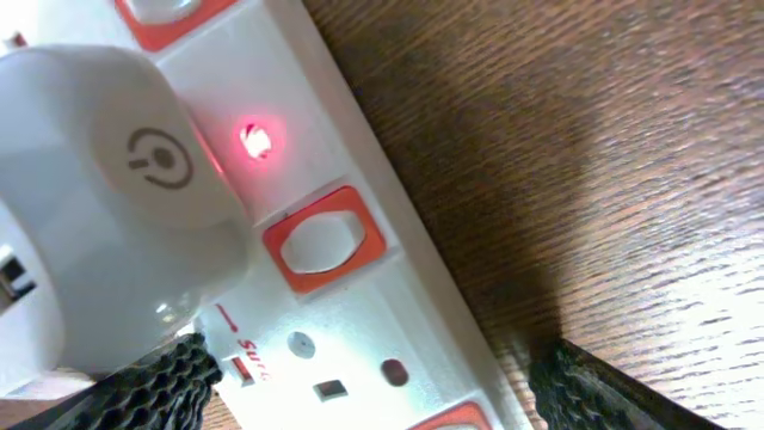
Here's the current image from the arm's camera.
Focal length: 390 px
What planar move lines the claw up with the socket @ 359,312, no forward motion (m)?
left: 0.004 and up: 0.020

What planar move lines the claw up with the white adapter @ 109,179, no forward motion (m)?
left: 0.032 and up: 0.056

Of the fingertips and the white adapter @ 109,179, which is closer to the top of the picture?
the white adapter @ 109,179

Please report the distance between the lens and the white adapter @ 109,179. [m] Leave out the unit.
0.046

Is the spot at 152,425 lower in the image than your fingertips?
yes

